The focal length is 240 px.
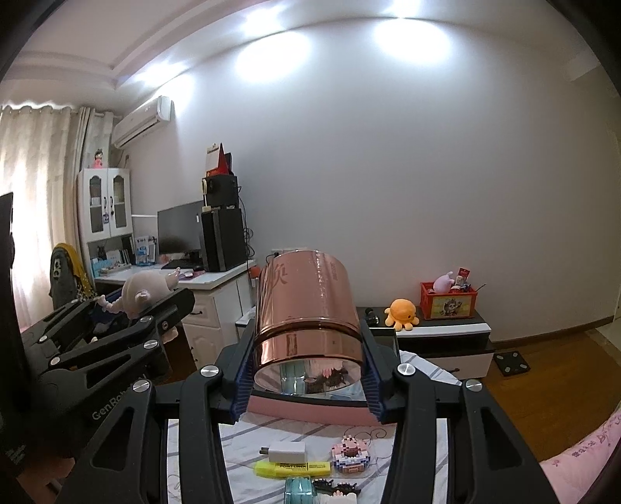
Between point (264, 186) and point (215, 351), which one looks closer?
point (215, 351)

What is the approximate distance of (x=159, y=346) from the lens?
0.275 ft

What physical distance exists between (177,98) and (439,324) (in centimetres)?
265.1

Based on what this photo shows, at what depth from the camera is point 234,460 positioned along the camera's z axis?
24.5 centimetres

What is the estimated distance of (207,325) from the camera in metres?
1.203

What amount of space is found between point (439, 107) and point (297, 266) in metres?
1.642

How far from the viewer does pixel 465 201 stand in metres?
1.193

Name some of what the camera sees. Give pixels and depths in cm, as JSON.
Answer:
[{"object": "red crate", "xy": [448, 304], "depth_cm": 115.1}, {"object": "rose-gold tin", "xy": [306, 310], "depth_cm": 8.4}, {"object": "white charger", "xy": [287, 452], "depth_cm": 24.1}, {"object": "pink box", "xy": [311, 411], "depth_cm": 31.9}]

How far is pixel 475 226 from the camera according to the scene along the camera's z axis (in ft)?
3.963

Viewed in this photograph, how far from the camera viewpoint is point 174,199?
1.730 meters

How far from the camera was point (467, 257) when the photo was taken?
126.3 cm

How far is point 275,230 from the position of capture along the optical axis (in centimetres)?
155.0

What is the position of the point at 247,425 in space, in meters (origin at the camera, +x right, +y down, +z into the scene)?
(-0.094, 0.260, 0.318)

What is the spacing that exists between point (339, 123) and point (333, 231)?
0.695 m

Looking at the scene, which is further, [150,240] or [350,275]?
[150,240]

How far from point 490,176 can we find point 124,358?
5.671ft

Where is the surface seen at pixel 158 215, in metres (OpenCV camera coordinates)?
(-1.164, -0.396, 1.613)

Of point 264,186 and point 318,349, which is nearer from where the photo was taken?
point 318,349
